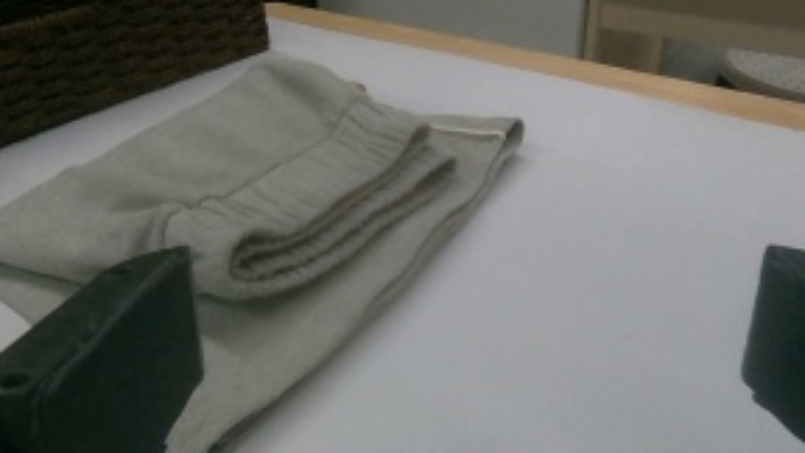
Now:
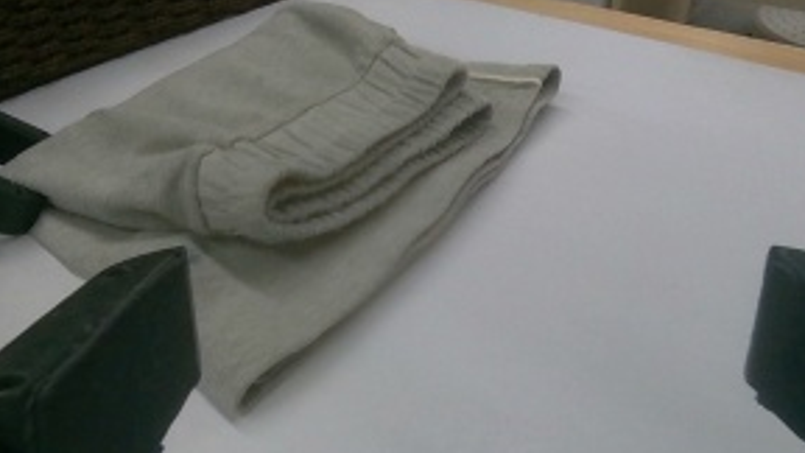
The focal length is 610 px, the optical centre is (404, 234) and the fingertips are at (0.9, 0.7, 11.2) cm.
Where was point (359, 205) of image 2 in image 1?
[324, 260]
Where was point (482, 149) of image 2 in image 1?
[446, 201]
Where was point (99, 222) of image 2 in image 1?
[66, 281]
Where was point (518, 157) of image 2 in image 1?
[482, 208]
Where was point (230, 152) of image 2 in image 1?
[197, 211]
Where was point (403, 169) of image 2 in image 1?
[369, 223]
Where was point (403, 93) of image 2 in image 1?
[369, 149]
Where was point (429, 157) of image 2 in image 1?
[394, 211]
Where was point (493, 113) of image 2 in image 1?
[457, 165]
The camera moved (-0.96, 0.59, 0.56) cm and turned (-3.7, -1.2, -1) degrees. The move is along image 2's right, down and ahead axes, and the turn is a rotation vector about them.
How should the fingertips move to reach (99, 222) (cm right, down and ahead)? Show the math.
Same point in image 1: (66, 281)
Lens distortion: small
Without the rotation = (66, 281) rotated by (3.7, 1.2, 1) degrees = (83, 236)
Disparity in x = 83 − 99 = -16 px
Pixels from centre = 83 − 404 = -321 px
Depth = (focal length × move right − pixels from centre × move ahead) / disparity = (610 × (-0.96) − (-321) × 0.56) / (-16) = (-585.6 − (-179.76)) / (-16) = -405.84 / (-16) = 25.4 cm
Right of the camera = (x − centre x) × depth / focal length = (99 − 404) × 25.4 / 610 = -12.7 cm
Down from the camera = (y − centre y) × depth / focal length = (222 − 234) × 25.4 / 610 = -0.5 cm
Offset = (right, down, depth) − fingertips = (-12.7, -0.5, 25.4) − (0.9, 0.7, 11.2) = (-13.6, -1.2, 14.2) cm
Between the fingers? no
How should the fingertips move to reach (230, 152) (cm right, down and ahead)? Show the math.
Same point in image 1: (197, 211)
Lens distortion: small
Without the rotation = (197, 211) rotated by (3.7, 1.2, 1) degrees = (211, 168)
Disparity in x = 211 − 230 = -19 px
Pixels from centre = 211 − 404 = -193 px
Depth = (focal length × move right − pixels from centre × move ahead) / disparity = (610 × (-0.96) − (-193) × 0.56) / (-19) = (-585.6 − (-108.08)) / (-19) = -477.52 / (-19) = 25.1 cm
Right of the camera = (x − centre x) × depth / focal length = (230 − 404) × 25.1 / 610 = -7.2 cm
Down from the camera = (y − centre y) × depth / focal length = (152 − 234) × 25.1 / 610 = -3.4 cm
Offset = (right, down, depth) − fingertips = (-7.2, -3.4, 25.1) − (0.9, 0.7, 11.2) = (-8.1, -4.1, 13.9) cm
Between the fingers? no
